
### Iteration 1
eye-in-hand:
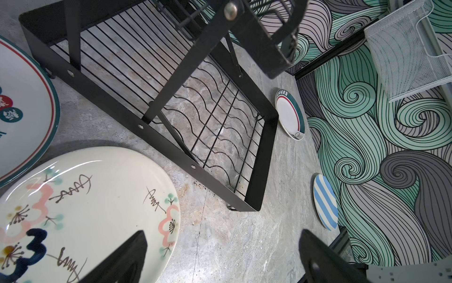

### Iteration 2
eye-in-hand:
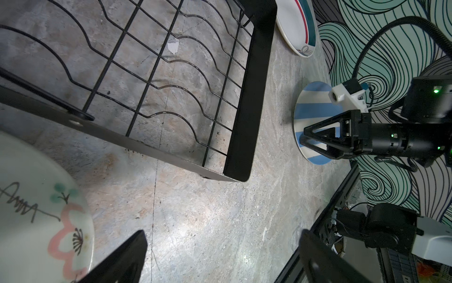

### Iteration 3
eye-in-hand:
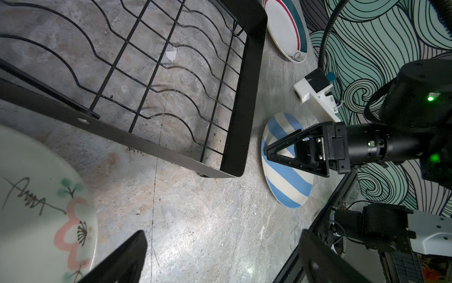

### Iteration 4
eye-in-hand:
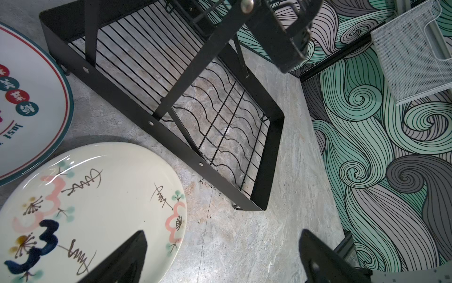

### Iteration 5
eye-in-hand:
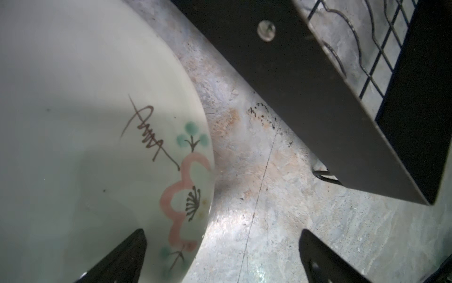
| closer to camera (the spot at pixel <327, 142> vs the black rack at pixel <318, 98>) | The black rack at pixel <318, 98>. |
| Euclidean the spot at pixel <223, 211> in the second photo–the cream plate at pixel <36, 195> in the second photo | 196 millimetres. |
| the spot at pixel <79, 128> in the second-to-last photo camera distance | 223 millimetres. |
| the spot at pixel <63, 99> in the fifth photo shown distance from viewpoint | 87 millimetres. |
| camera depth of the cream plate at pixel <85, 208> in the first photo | 206 millimetres. |
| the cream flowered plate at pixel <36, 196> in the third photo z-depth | 133 millimetres. |
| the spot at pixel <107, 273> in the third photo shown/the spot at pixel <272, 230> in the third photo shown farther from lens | The spot at pixel <272, 230> in the third photo shown. |
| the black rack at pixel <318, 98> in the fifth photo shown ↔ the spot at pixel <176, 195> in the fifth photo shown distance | 98 millimetres. |
